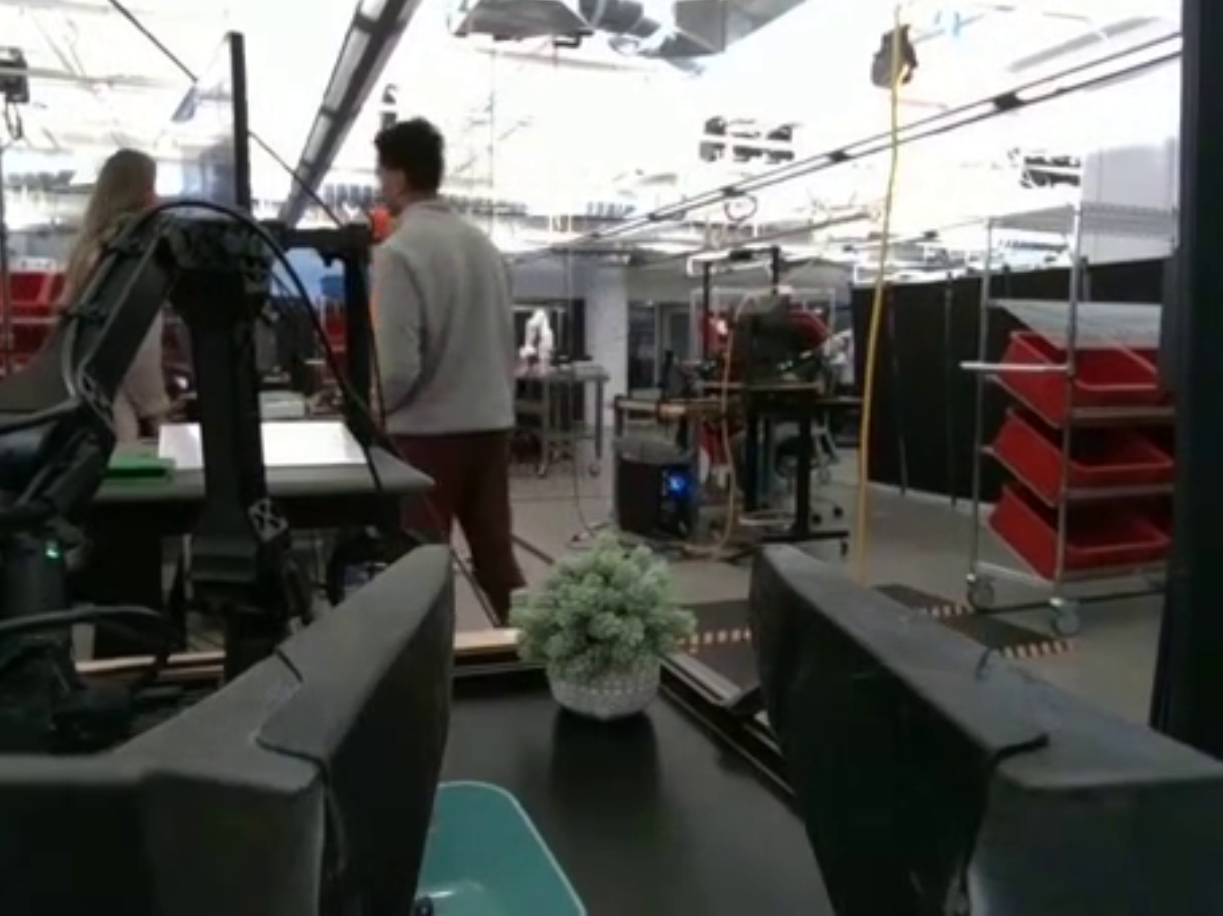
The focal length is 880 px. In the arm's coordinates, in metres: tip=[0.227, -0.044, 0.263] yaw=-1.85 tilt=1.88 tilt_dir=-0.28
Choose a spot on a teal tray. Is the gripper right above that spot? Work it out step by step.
Teal tray: at (488, 871)
Going straight down, the gripper lands: below the picture
Offset right in the picture ≈ -0.023 m
Offset up in the picture ≈ 0.348 m
Picture right, in the arm's axes = (cos(yaw), sin(yaw)) = (cos(-1.85), sin(-1.85)) = (-0.276, -0.961)
Picture up, in the arm's axes = (-sin(yaw), cos(yaw)) = (0.961, -0.276)
Move = offset right · picture right + offset up · picture up = -0.023 · (-0.276, -0.961) + 0.348 · (0.961, -0.276) = (0.341, -0.074) m
New position = tip + move = (0.227, -0.044) + (0.341, -0.074) = (0.568, -0.118) m
Distance to move = √(0.341² + (-0.074)²) = 0.349 m
Lined up (within 0.02 m)? 0.349 ≥ 0.02, so no
